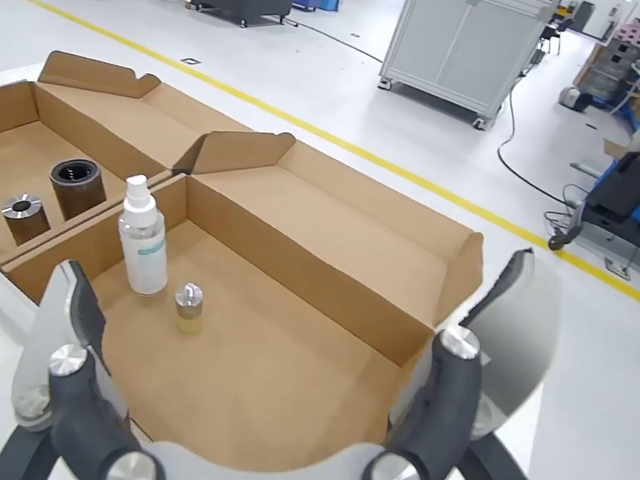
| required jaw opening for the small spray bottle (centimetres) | 3.9 |
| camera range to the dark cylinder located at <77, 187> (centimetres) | 37.7 |
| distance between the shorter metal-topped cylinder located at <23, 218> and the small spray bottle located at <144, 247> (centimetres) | 14.7 |
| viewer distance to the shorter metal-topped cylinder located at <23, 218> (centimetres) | 35.8 |
